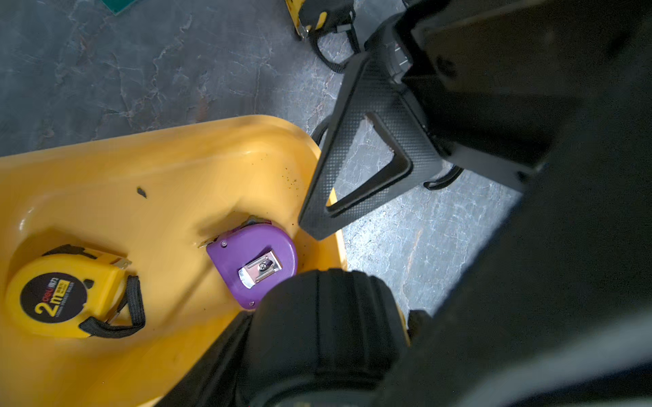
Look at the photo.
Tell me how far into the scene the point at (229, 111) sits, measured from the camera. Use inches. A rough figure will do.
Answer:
Estimated at 8 inches.
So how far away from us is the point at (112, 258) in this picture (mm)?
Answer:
Somewhere near 181 millimetres.
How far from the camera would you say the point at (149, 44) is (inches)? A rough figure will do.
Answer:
The point at (149, 44) sits about 7 inches away.
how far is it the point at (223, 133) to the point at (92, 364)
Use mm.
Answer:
My estimate is 208 millimetres.
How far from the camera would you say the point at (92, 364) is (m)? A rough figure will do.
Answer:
Looks like 0.19 metres.
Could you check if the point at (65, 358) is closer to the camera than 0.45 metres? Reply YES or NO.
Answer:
YES
